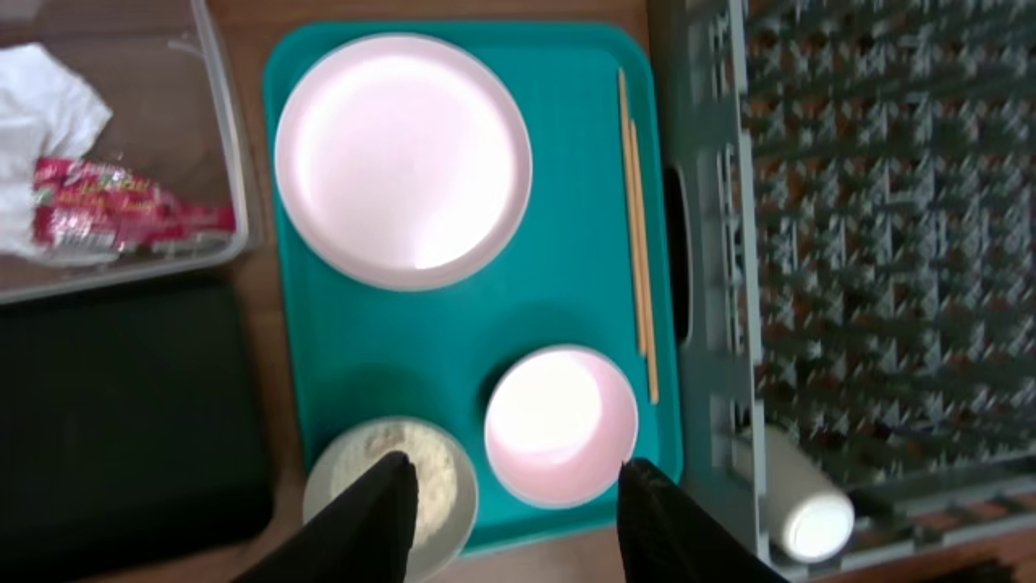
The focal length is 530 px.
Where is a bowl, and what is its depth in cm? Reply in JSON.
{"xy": [562, 420], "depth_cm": 42.2}
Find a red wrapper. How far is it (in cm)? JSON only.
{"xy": [106, 211], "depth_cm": 34.3}
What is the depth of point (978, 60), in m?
0.497
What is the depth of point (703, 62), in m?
0.389
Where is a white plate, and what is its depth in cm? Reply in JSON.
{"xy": [405, 153], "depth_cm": 40.2}
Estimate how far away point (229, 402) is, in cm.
38.1
